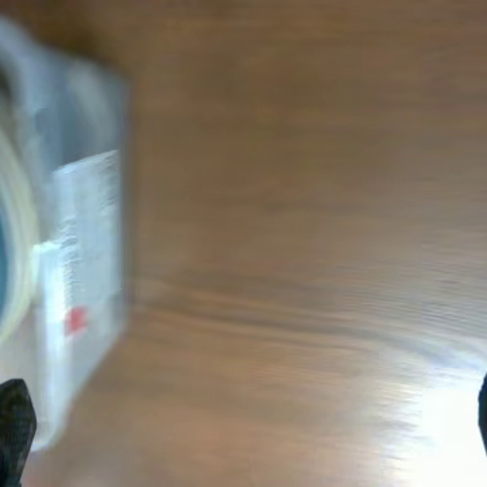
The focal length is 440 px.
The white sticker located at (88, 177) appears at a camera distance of 0.211 metres.
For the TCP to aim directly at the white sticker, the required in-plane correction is 0.076 metres left and 0.012 metres up.
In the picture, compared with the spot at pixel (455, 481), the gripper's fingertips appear higher.
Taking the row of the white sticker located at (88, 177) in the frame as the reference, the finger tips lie below it.
